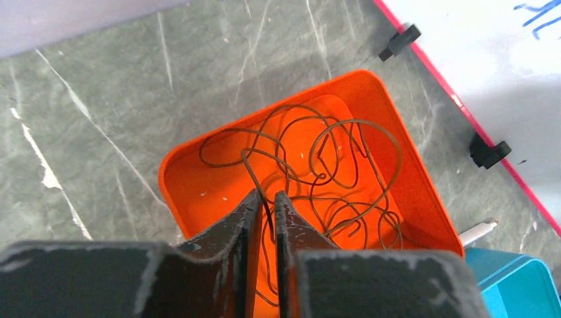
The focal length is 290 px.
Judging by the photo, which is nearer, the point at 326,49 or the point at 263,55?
the point at 263,55

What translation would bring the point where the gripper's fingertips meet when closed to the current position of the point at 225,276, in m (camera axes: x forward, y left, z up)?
(-0.073, 0.008, -0.013)

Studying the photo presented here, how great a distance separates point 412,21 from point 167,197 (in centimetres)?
27.2

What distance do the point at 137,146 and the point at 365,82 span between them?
0.618 feet

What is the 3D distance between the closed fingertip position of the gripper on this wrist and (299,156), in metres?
0.111

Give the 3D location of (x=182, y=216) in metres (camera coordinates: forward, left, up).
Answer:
(0.215, 0.073, -0.042)

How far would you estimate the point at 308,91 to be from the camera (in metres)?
0.203

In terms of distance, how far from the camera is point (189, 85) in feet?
0.775

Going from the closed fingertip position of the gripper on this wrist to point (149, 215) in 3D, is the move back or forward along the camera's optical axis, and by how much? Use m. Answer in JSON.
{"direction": "forward", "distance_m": 0.064}

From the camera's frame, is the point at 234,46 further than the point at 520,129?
No

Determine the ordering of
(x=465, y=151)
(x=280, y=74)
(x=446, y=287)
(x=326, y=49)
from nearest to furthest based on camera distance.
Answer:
1. (x=446, y=287)
2. (x=280, y=74)
3. (x=326, y=49)
4. (x=465, y=151)

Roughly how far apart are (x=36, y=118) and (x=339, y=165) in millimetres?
240

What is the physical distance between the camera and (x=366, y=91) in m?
0.243

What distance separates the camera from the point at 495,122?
288 millimetres

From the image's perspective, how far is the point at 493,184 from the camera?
0.334 metres

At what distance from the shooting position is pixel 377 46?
0.307m

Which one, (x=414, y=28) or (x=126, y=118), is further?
(x=414, y=28)

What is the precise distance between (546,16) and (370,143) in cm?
17.8

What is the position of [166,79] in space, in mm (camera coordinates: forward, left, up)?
(231, 92, 66)

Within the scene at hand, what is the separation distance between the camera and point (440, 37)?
0.894 feet

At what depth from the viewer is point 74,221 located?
19.7 cm

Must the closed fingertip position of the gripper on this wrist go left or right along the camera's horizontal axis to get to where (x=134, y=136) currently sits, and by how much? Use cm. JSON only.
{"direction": "left", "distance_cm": 10.5}

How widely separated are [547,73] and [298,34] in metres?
0.230

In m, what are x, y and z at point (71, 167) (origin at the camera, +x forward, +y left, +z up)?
(0.201, 0.148, -0.005)

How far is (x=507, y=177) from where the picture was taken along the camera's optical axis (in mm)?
343

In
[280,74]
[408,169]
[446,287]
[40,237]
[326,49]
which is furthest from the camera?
[326,49]

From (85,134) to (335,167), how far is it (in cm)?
20.4
